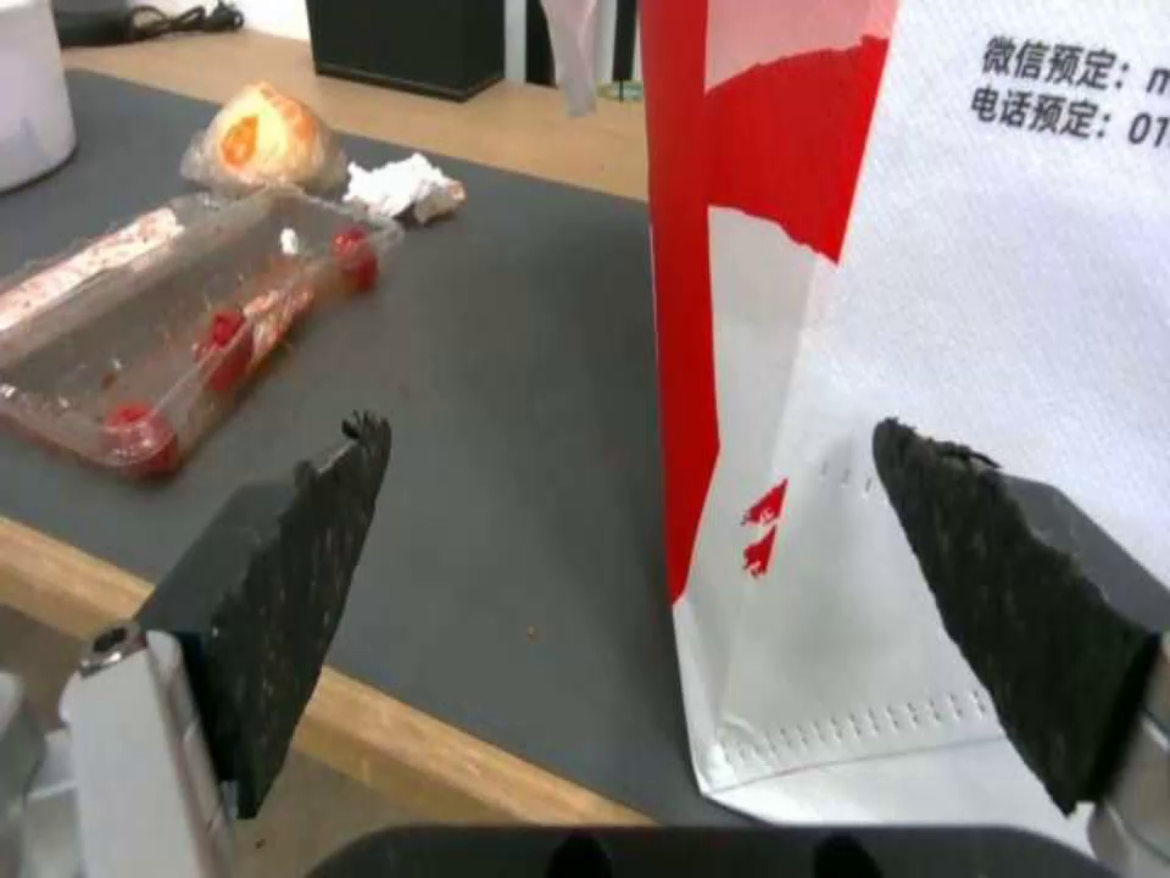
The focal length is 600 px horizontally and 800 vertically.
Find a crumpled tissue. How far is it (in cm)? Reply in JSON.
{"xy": [401, 190], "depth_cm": 43.4}
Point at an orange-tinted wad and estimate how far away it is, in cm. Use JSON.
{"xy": [262, 140], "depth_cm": 44.0}
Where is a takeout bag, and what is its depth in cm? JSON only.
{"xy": [951, 366], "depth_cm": 12.4}
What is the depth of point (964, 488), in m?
0.099
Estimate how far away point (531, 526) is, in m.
0.267
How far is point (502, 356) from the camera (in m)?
0.354
